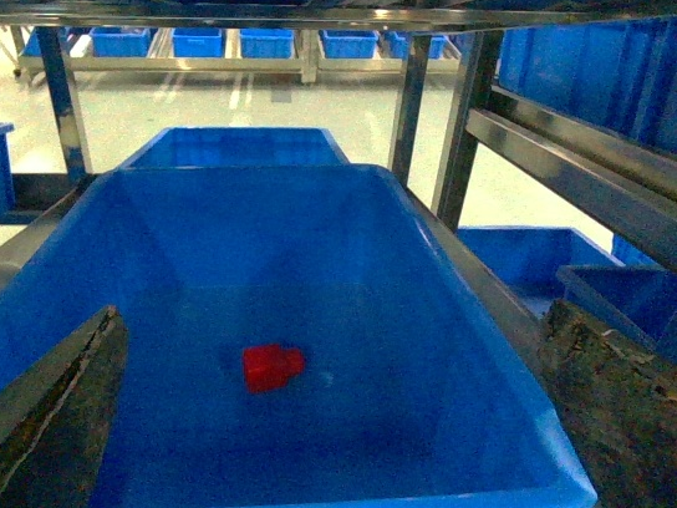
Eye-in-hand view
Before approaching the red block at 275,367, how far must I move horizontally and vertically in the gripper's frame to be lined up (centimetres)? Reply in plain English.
To line the gripper up with the red block at 275,367 in its own frame, it should move 2.3 centimetres to the left and 29.7 centimetres down.
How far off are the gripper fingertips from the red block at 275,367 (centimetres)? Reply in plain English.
The red block at 275,367 is located 40.4 centimetres from the end effector's fingertips.
